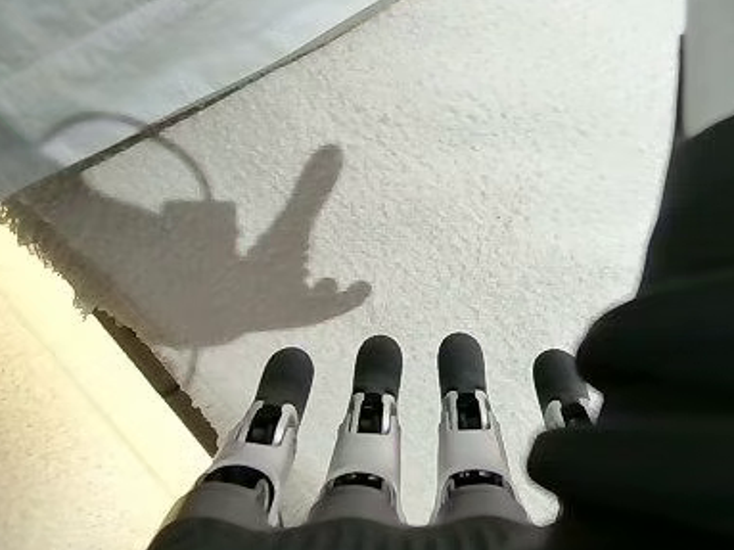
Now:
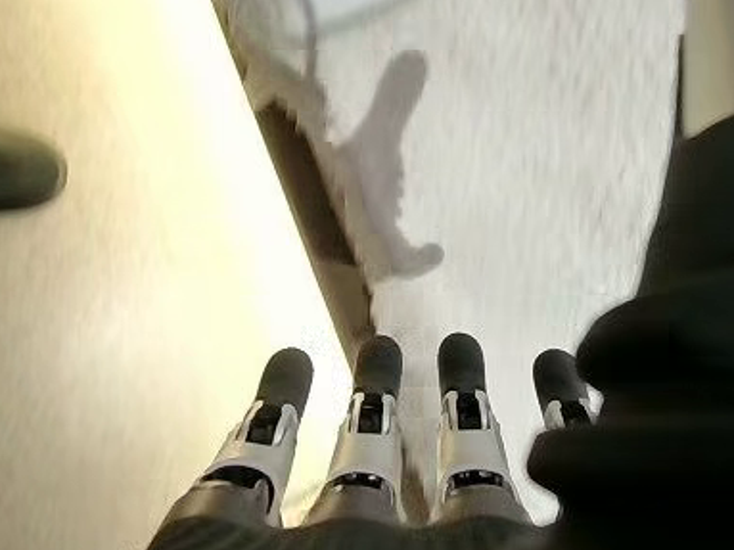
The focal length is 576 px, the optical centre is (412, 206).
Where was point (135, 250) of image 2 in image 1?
[35, 453]
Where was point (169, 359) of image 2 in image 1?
[96, 538]
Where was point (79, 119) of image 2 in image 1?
out of view
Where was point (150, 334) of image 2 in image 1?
[71, 523]
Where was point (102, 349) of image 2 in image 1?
out of view
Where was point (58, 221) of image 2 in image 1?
out of view
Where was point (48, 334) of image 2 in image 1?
out of view
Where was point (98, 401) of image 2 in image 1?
out of view
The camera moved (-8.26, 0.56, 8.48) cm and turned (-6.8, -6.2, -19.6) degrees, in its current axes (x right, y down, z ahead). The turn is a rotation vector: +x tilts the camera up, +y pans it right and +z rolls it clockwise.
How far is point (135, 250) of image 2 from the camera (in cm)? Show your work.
In image 1: (35, 453)
Lens distortion: small
Without the rotation = (35, 453) rotated by (6.8, 6.2, 19.6) degrees = (84, 248)
Parallax in x = 84 - 135 = -51 px
Pixels from centre = 84 - 412 = -328 px
Depth = (focal length * move right - pixels from centre * move ahead) / parallax = (576 * (-8.26) - (-328) * 8.48) / (-51) = (-4757.76 - (-2781.44)) / (-51) = -1976.32 / (-51) = 38.8 cm
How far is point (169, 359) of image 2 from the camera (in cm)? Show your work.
In image 1: (96, 538)
Lens distortion: small
Without the rotation = (96, 538) rotated by (6.8, 6.2, 19.6) degrees = (113, 338)
Parallax in x = 113 - 169 = -56 px
Pixels from centre = 113 - 412 = -299 px
Depth = (focal length * move right - pixels from centre * move ahead) / parallax = (576 * (-8.26) - (-299) * 8.48) / (-56) = (-4757.76 - (-2535.52)) / (-56) = -2222.24 / (-56) = 39.7 cm
